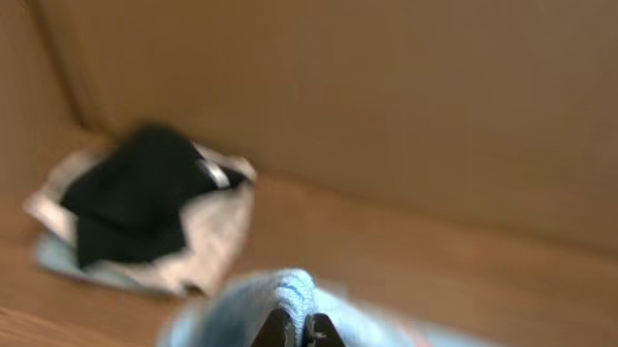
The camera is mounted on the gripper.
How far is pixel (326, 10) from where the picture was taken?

I'd estimate 57.7 cm.

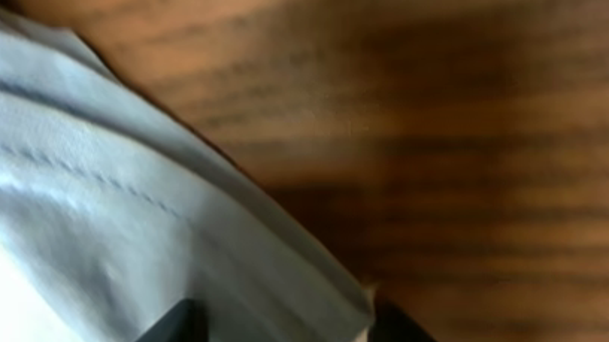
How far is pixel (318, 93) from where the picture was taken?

I'd estimate 8.7 cm.

